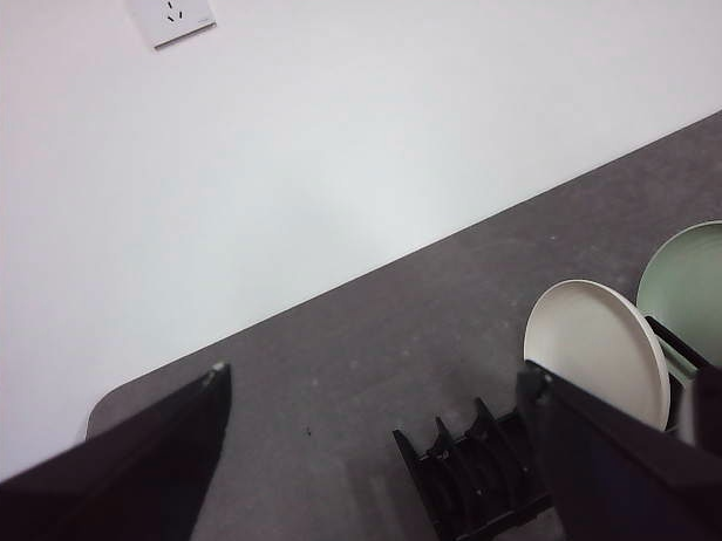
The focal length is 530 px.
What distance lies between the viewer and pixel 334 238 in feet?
3.005

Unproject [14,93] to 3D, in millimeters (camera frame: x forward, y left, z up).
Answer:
(688, 438, 225)

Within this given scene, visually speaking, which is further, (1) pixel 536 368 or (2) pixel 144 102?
(2) pixel 144 102

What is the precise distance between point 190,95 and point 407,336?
464 mm

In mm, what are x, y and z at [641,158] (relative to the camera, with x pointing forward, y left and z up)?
(990, -526, 210)

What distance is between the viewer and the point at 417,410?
0.705m

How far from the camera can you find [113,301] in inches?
33.64

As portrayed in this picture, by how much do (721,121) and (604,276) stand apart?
1.612 feet

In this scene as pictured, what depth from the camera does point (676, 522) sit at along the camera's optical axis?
7.4 centimetres

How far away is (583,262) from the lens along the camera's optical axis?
2.703ft

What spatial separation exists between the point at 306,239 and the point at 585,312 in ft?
1.579

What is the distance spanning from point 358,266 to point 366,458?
38.0cm

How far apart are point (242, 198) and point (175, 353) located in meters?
0.306

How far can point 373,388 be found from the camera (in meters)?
0.756

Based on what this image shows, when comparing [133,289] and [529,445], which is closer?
[529,445]

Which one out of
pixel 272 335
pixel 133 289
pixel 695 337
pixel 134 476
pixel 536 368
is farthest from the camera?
pixel 272 335

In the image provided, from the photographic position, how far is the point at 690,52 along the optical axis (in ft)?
3.106

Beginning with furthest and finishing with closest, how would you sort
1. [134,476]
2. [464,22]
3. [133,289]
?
1. [133,289]
2. [464,22]
3. [134,476]

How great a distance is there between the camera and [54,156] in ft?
2.406

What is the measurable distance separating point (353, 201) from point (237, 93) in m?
0.250

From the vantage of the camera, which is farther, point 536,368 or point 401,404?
point 401,404

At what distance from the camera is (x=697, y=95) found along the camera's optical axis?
3.284 feet

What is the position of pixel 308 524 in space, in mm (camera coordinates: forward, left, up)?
(627, 61, -297)
